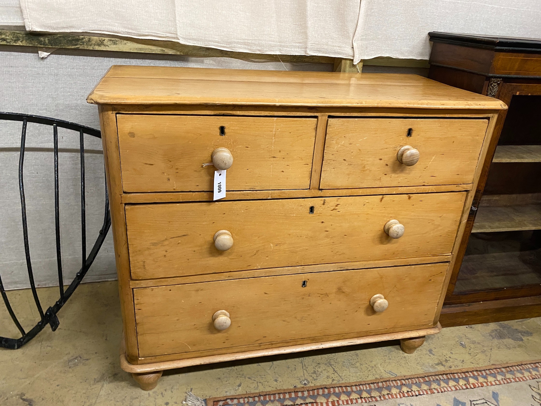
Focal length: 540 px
Query: length the wooden chest top at [282, 88] please
Measure in metres.
Result: 1.03
Query: What depth would a depth sensor at the camera report for the auction tag at [219, 184]? Measure in metres.
Result: 1.33
Query: check: width of the auction tag at [219, 184] < 0.06 m? Answer yes or no.
Result: yes
